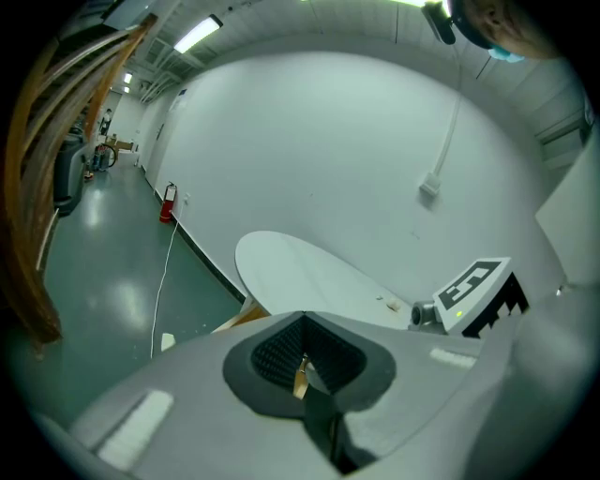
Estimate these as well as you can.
<question>What's the distance from my viewpoint to pixel 278,280, in inches?</question>
<answer>11.7 inches</answer>
<question>How much more distant than pixel 268,166 is pixel 223,270, in inches?</question>
<answer>9.2 inches</answer>
<question>In terms of distance from the camera, by what margin does pixel 302,234 exceed pixel 276,300, in inches?</question>
<answer>22.3 inches</answer>
<question>Which one is less deep in the scene, pixel 282,281 or pixel 309,211?</question>
<answer>Pixel 282,281</answer>
<question>Taking depth into account, what's the distance between pixel 309,211 and pixel 268,166, in inches?</question>
<answer>16.2 inches</answer>
